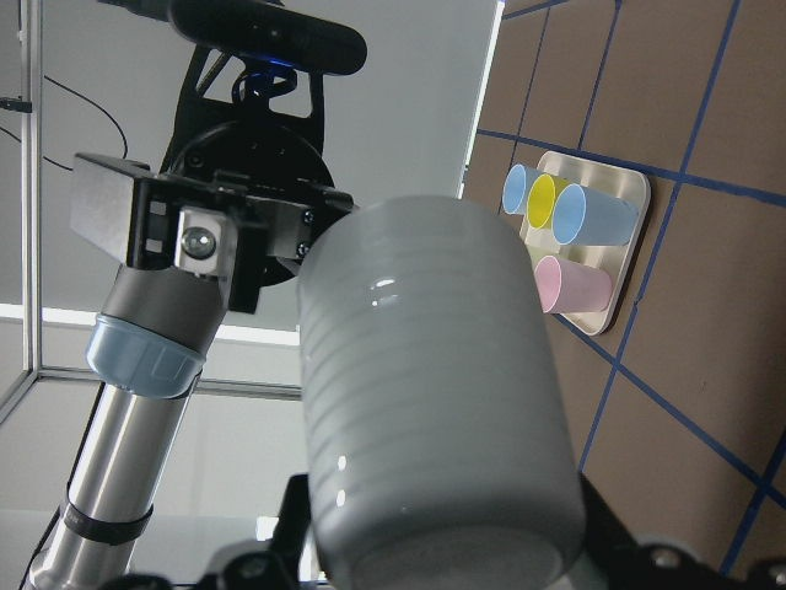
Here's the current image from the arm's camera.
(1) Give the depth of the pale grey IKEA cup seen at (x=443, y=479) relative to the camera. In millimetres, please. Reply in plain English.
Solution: The camera is 104 mm from the pale grey IKEA cup seen at (x=443, y=479).
